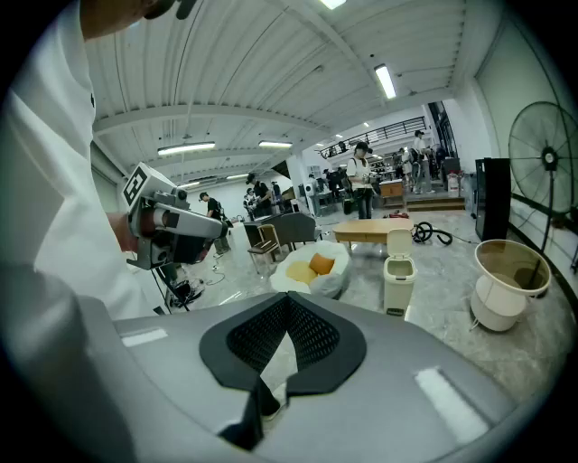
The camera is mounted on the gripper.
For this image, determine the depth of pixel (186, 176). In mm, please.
4246 mm.
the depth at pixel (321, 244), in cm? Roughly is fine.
161 cm.
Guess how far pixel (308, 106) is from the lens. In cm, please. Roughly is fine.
246 cm.
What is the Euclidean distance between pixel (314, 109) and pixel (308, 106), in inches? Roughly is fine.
11 in.
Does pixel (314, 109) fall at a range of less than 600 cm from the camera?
Yes.
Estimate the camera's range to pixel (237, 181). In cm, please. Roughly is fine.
568 cm.
